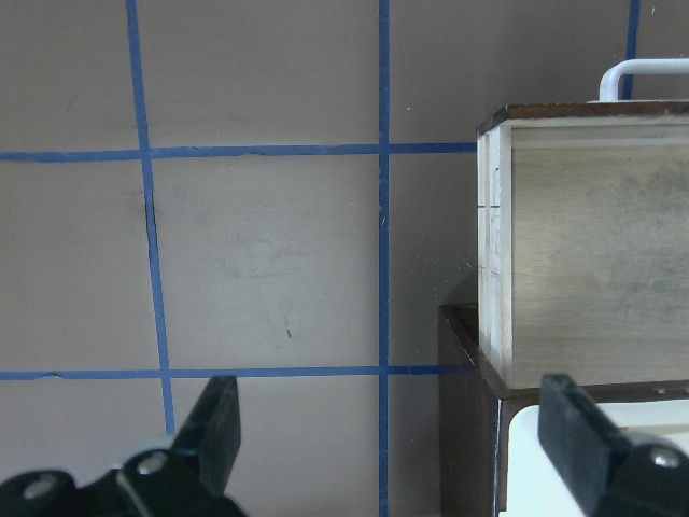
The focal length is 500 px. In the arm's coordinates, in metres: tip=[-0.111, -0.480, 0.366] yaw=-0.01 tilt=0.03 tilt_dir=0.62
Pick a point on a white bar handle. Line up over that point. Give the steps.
White bar handle: pixel (635, 67)
Spot straight below the gripper: (364, 228)
Offset right in the image: about 0.191 m
Offset up in the image: about 0.131 m
Image right, in the arm's axes = (cos(yaw), sin(yaw)) = (cos(-0.01), sin(-0.01)) = (1.000, -0.010)
Image up, in the arm's axes = (-sin(yaw), cos(yaw)) = (0.010, 1.000)
Move = offset right * image right + offset up * image up = 0.191 * (1.000, -0.010) + 0.131 * (0.010, 1.000) = (0.192, 0.129) m
New position = tip + move = (-0.111, -0.480) + (0.192, 0.129) = (0.081, -0.351) m
Distance to move = sqrt(0.192^2 + 0.129^2) = 0.231 m
Lined up before the move (within 0.02 m)? 0.231 >= 0.02, so no
